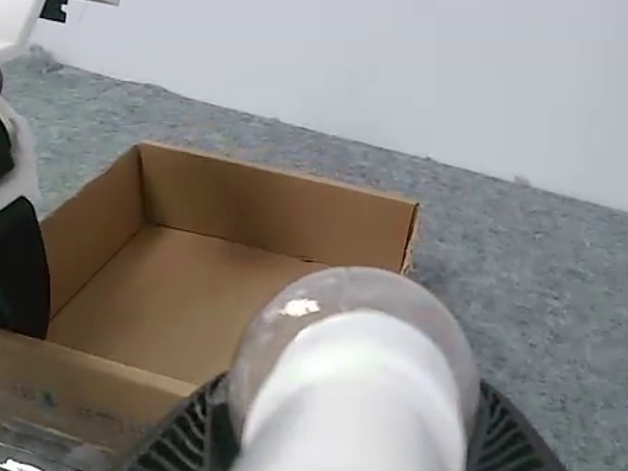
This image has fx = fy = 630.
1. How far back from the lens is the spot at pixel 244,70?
~51.6 centimeters
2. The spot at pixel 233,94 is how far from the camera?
~53.2 centimeters
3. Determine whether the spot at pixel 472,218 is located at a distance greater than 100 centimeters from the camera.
no
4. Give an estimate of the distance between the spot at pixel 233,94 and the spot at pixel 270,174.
~20.1 centimeters
